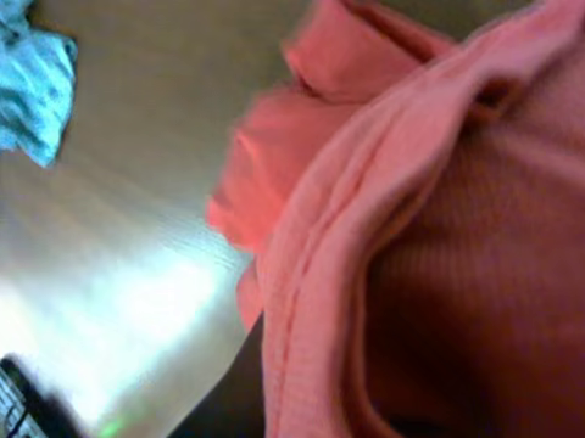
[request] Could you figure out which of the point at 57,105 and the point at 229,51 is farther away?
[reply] The point at 57,105.
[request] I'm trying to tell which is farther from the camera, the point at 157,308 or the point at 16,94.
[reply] The point at 16,94.
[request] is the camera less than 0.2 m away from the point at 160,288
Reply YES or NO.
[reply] NO.
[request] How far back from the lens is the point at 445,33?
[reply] 0.231 m.
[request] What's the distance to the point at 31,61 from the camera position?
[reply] 0.458 m.
